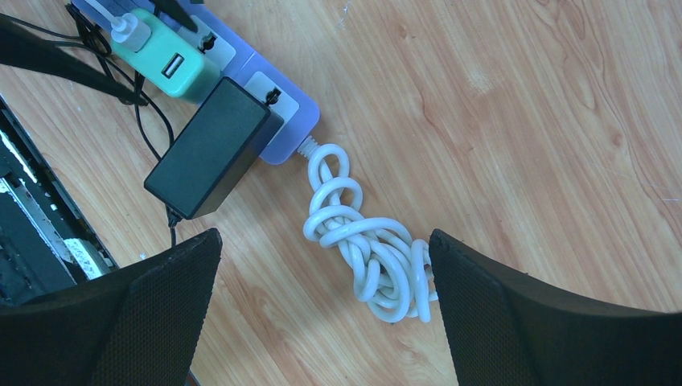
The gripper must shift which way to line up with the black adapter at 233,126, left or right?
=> Left.
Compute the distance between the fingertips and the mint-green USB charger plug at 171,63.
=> About 10.9 centimeters.
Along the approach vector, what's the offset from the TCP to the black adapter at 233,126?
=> About 5.3 centimeters.
